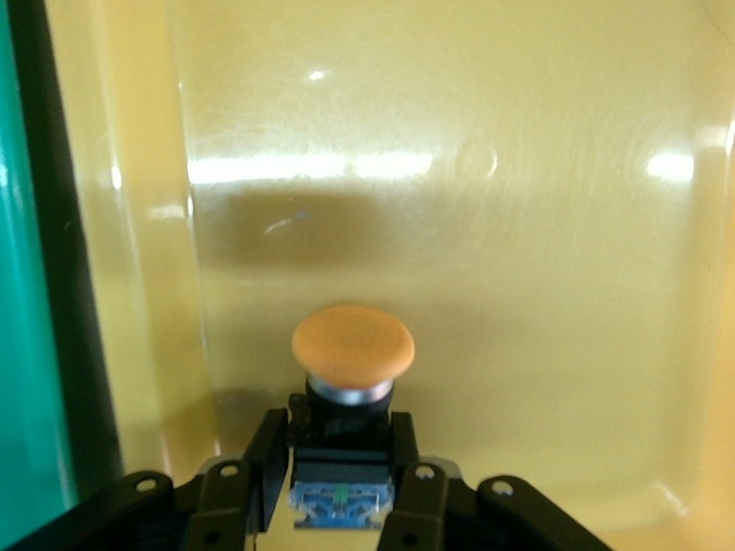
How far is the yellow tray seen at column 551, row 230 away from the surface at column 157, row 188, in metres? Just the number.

0.15

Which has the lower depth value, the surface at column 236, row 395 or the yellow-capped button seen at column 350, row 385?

yellow-capped button seen at column 350, row 385

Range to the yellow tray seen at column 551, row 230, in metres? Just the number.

0.18

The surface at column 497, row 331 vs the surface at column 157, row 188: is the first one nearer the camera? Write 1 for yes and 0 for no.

0

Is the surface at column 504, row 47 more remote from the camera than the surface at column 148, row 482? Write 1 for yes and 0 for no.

1

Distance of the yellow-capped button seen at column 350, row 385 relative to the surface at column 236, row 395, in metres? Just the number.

0.07

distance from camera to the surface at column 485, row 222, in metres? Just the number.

0.18

